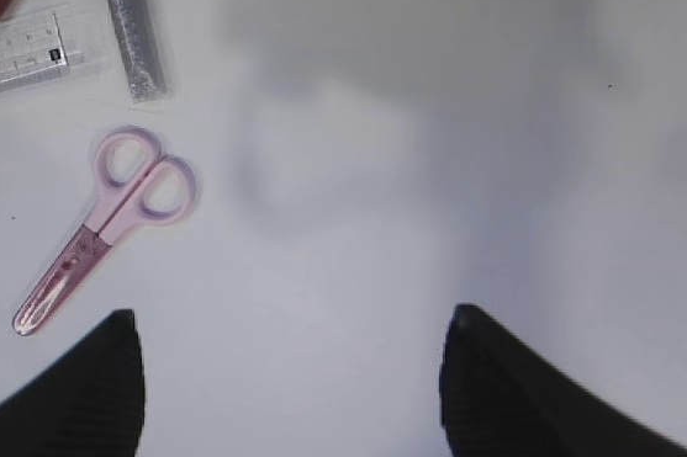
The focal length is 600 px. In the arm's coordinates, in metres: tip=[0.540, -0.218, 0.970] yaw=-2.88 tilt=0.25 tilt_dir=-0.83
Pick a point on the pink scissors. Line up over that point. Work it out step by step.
Pink scissors: pixel (121, 211)
Going straight down, the gripper lands at: (325, 177)
Error right in the picture ~ -0.100 m
Error up in the picture ~ -0.019 m
Picture right, in the arm's axes = (cos(yaw), sin(yaw)) = (cos(-2.88), sin(-2.88)) = (-0.966, -0.259)
Picture up, in the arm's axes = (-sin(yaw), cos(yaw)) = (0.259, -0.966)
Move = error right * picture right + error up * picture up = -0.100 * (-0.966, -0.259) + (-0.019) * (0.259, -0.966) = (0.092, 0.044) m
Target = tip + move = (0.540, -0.218) + (0.092, 0.044) = (0.632, -0.174) m
Distance to move = sqrt(0.092**2 + 0.044**2) = 0.102 m
Already lined up (within 0.02 m)? 0.102 >= 0.02, so no
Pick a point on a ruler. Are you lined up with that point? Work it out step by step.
Ruler: pixel (33, 48)
Going straight down, the gripper lands at: (325, 177)
Error right in the picture ~ -0.137 m
Error up in the picture ~ 0.060 m
Picture right, in the arm's axes = (cos(yaw), sin(yaw)) = (cos(-2.88), sin(-2.88)) = (-0.966, -0.259)
Picture up, in the arm's axes = (-sin(yaw), cos(yaw)) = (0.259, -0.966)
Move = error right * picture right + error up * picture up = -0.137 * (-0.966, -0.259) + 0.060 * (0.259, -0.966) = (0.148, -0.022) m
Target = tip + move = (0.540, -0.218) + (0.148, -0.022) = (0.688, -0.240) m
Distance to move = sqrt(0.148**2 + (-0.022)**2) = 0.150 m
Lined up (within 0.02 m)? 0.150 >= 0.02, so no
